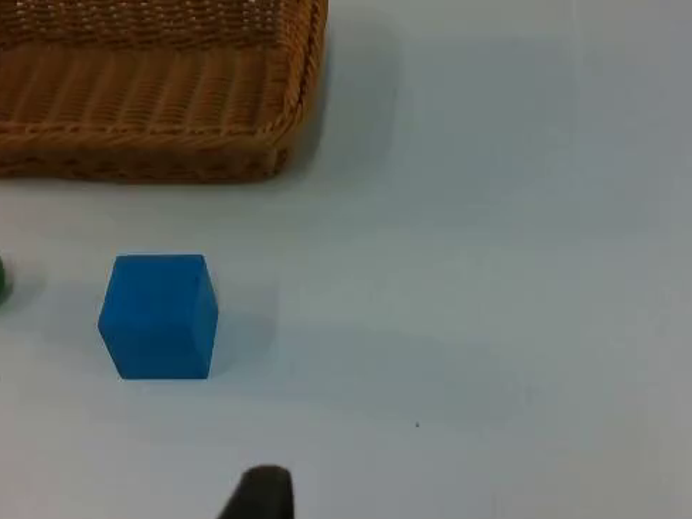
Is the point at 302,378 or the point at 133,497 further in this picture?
the point at 302,378

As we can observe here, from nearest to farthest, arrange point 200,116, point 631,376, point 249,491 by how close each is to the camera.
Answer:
point 249,491 → point 631,376 → point 200,116

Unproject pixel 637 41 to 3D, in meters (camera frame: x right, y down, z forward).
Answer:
(0.213, -0.159, 0.648)

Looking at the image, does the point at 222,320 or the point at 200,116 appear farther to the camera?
the point at 200,116

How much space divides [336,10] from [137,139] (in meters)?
0.254

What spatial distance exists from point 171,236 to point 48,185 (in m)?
0.106

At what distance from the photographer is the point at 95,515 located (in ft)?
1.383

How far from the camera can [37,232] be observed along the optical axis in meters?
0.558

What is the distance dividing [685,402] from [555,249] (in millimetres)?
119

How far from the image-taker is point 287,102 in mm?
534

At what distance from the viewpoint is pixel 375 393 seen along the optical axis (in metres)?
0.458

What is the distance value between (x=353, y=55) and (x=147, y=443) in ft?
1.146

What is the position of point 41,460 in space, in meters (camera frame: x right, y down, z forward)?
(-0.158, 0.105, 0.445)

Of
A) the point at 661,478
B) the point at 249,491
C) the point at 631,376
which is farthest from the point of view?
the point at 631,376

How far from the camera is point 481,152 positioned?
0.581 m

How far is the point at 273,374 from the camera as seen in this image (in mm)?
471

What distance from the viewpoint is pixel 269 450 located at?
1.439 ft

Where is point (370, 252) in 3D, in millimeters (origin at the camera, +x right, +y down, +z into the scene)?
(15, -4, 526)

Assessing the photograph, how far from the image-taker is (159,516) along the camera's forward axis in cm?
41.8

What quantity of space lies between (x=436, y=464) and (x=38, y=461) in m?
0.205

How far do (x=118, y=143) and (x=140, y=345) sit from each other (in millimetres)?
139

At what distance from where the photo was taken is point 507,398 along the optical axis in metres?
0.451

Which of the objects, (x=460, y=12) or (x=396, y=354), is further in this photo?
(x=460, y=12)
